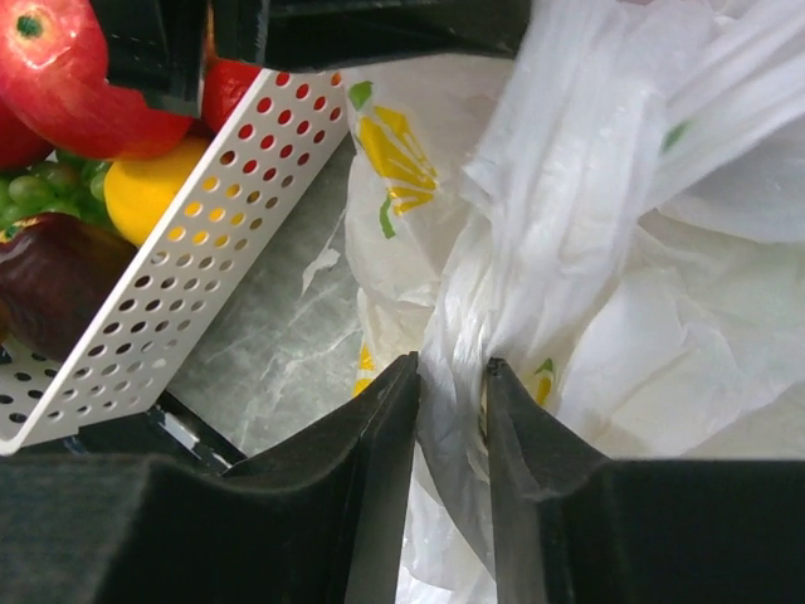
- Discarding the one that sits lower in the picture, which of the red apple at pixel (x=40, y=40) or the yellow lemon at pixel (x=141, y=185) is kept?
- the red apple
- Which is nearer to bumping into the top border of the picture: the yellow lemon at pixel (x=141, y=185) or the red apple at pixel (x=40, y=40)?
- the red apple
